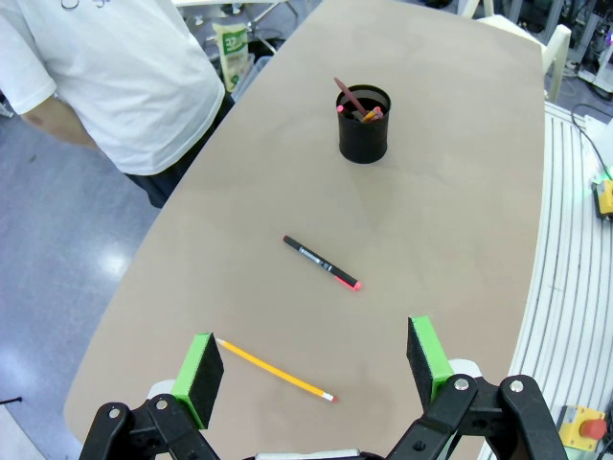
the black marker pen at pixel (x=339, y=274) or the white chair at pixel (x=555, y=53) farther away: The white chair.
